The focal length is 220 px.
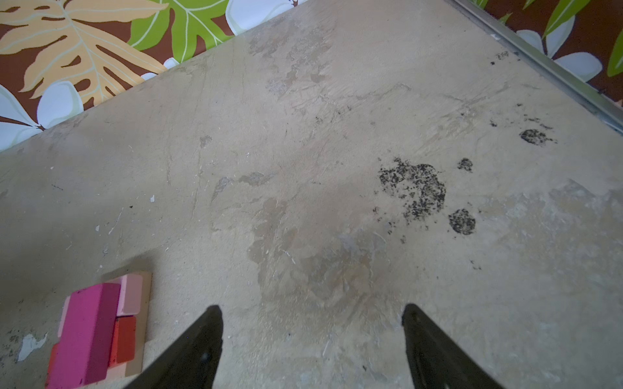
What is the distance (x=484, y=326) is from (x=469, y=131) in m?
0.15

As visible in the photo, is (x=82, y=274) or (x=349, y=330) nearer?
(x=349, y=330)

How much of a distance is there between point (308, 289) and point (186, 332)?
110 millimetres

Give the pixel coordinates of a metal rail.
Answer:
(539,64)

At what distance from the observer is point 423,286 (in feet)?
0.52

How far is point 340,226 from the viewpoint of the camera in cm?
18.9

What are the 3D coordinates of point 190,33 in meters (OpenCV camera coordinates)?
(-0.198, -0.247, 0.360)

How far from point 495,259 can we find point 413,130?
119 millimetres

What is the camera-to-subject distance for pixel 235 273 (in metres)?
0.19

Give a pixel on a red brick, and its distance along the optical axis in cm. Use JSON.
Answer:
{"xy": [127, 336], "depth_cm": 17.1}

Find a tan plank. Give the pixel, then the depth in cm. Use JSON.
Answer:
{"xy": [146, 303], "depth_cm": 19.8}

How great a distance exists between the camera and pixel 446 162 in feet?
0.63

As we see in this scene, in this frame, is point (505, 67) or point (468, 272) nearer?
point (468, 272)

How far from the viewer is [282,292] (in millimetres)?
178

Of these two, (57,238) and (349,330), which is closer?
(349,330)

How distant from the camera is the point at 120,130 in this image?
1.046 ft

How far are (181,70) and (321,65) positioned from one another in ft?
0.75

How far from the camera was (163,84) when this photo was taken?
13.48 inches

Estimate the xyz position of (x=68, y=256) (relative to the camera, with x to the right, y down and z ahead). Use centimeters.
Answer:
(-27.1, 6.6, 24.4)

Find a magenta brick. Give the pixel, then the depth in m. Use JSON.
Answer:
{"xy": [84, 333], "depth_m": 0.155}

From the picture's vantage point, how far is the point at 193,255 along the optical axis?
0.21 m
